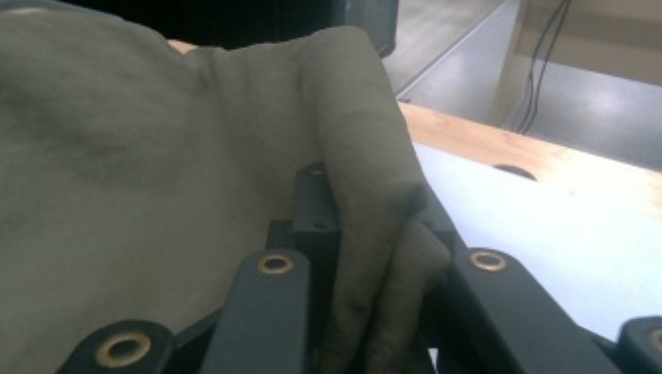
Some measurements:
| distance from camera to the surface at (466, 181) | 36.8 cm |
| depth to the surface at (333, 141) | 9.5 cm |
| farther from lens, the surface at (462, 359) or the surface at (559, 295) | the surface at (559, 295) |
| the surface at (661, 240) or the surface at (478, 58) farther away | the surface at (478, 58) |
| depth of the surface at (213, 234) | 16.6 cm |
| the surface at (559, 295) / the surface at (462, 359) distance | 24.3 cm |
| estimated 3D distance, the surface at (466, 181) to the surface at (478, 58) | 211.3 cm |
